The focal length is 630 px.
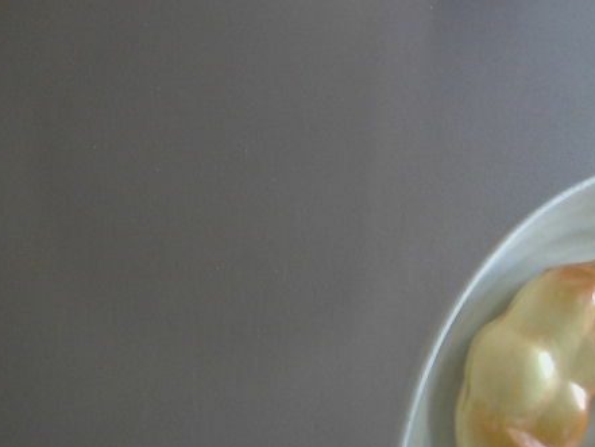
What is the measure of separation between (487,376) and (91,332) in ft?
0.837

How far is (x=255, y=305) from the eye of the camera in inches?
14.78

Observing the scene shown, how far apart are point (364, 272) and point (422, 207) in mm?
58

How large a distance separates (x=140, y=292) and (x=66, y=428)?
3.21 inches

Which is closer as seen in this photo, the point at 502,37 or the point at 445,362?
the point at 445,362

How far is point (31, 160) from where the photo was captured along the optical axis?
33.8cm

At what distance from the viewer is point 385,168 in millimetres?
398

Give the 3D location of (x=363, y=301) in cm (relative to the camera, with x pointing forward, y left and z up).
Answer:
(39.6, -4.2, -4.9)

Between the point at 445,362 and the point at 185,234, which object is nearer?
the point at 445,362

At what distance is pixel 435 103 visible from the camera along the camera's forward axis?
0.408 meters

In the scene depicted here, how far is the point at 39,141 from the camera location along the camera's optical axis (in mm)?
339

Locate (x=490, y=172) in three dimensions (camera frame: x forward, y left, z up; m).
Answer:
(0.421, -0.130, 0.035)

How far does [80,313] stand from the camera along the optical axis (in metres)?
0.347

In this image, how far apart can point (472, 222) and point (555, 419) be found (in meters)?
0.277

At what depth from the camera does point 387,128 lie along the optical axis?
1.307 feet

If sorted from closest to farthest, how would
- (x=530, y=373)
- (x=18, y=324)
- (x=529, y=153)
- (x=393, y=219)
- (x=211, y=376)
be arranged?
(x=530, y=373) < (x=18, y=324) < (x=211, y=376) < (x=393, y=219) < (x=529, y=153)

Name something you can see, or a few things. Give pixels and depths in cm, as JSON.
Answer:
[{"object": "donut", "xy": [528, 382], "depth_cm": 14.8}]

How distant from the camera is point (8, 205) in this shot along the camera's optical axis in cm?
33.5
